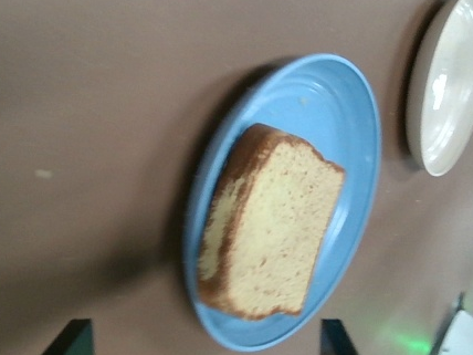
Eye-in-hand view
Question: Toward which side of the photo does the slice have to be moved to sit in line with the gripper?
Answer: left

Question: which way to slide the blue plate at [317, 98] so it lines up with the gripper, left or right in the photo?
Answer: left

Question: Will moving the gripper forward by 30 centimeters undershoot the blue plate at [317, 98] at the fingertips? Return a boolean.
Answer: false

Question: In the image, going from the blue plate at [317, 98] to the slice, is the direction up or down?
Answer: down

